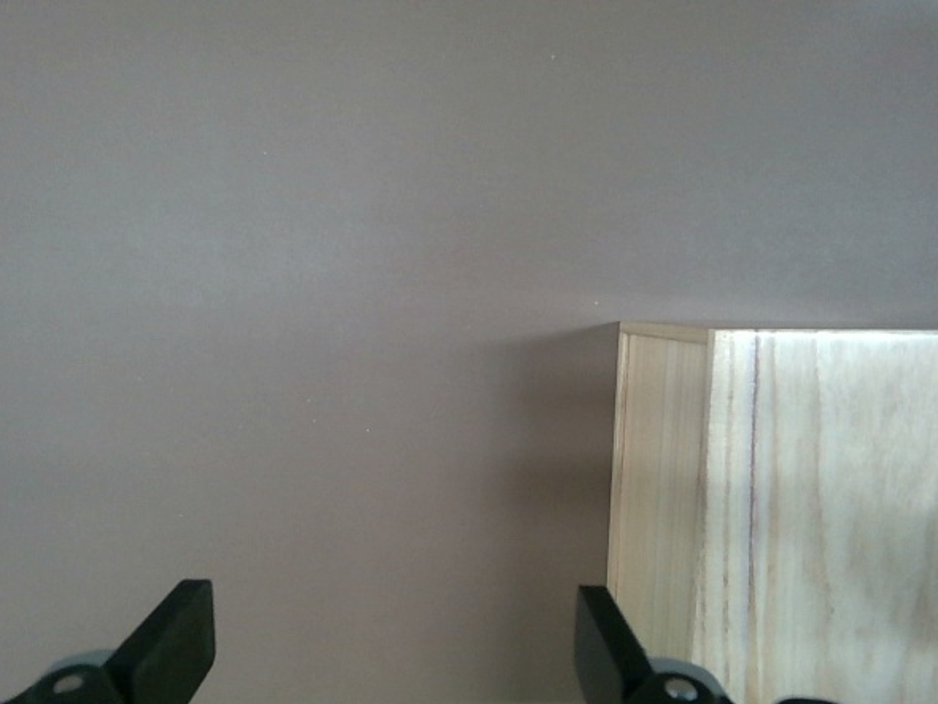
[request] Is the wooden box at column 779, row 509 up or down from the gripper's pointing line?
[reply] down
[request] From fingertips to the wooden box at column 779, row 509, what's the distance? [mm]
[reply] approximately 350 millimetres
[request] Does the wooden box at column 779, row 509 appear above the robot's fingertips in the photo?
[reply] yes
